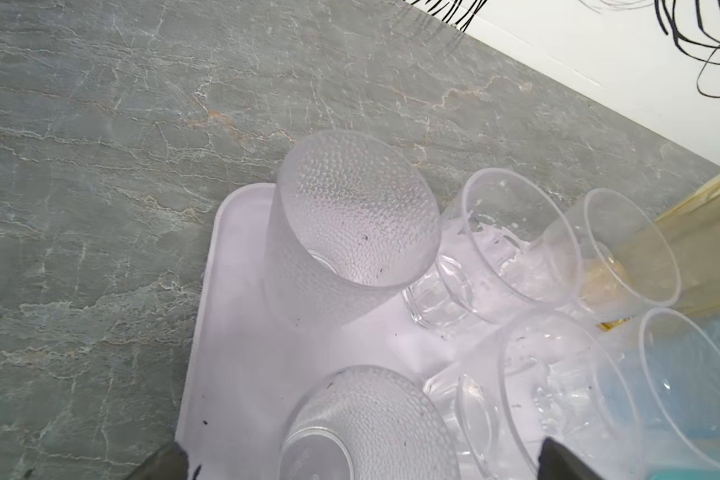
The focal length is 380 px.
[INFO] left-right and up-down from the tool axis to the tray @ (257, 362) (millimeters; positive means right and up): [-58, -63]
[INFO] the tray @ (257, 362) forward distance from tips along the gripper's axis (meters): 0.100
